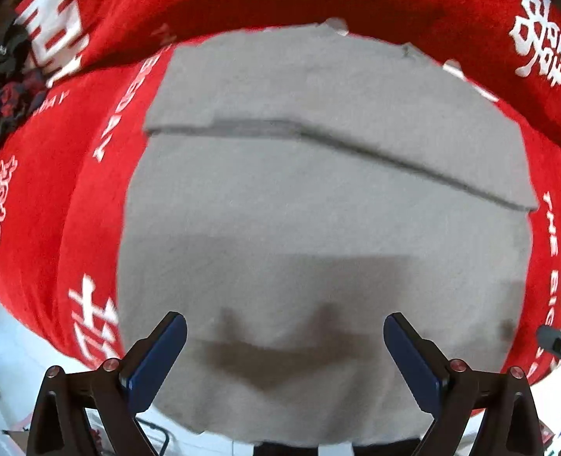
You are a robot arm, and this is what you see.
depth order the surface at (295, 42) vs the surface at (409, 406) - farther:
The surface at (295, 42).
